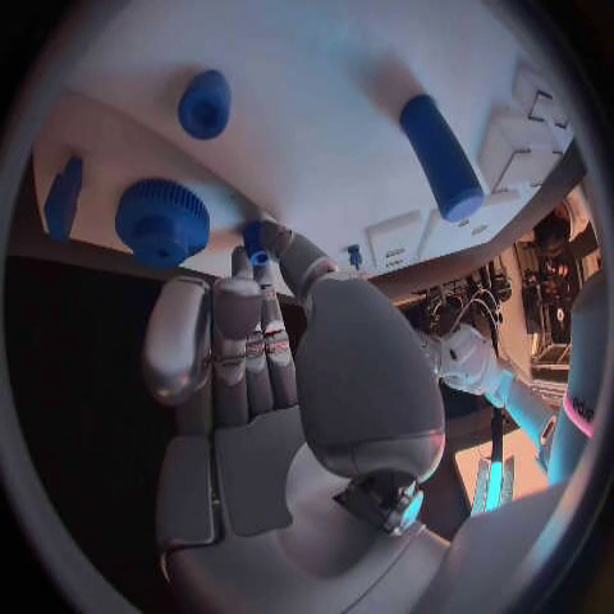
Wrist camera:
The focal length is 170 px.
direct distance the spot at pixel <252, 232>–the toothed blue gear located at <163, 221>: 0.06 metres
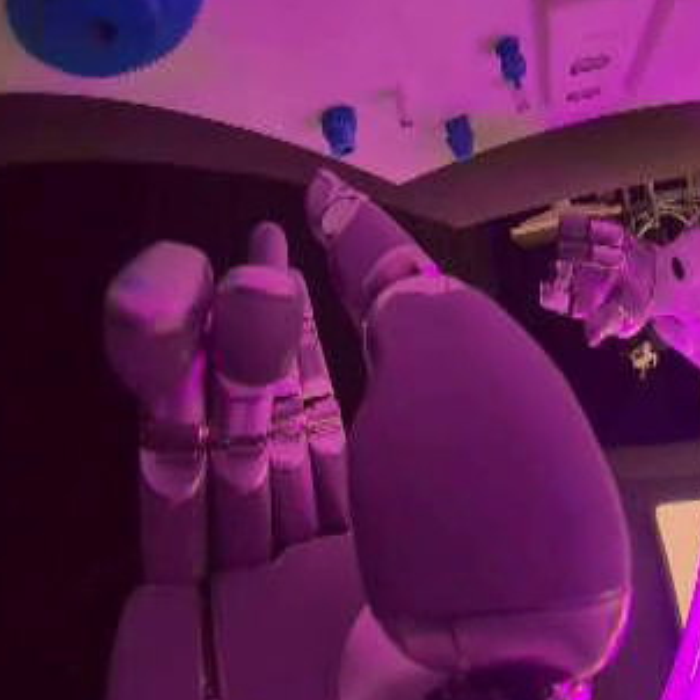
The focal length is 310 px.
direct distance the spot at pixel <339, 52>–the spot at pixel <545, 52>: 0.11 metres
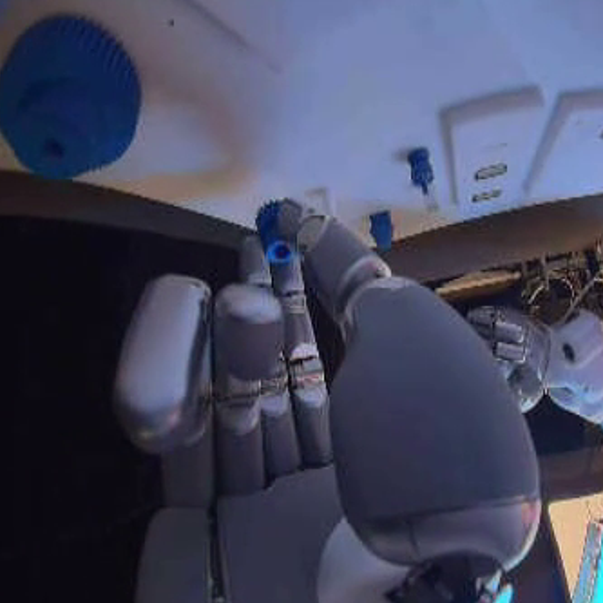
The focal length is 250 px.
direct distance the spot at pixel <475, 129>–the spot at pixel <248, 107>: 0.11 metres
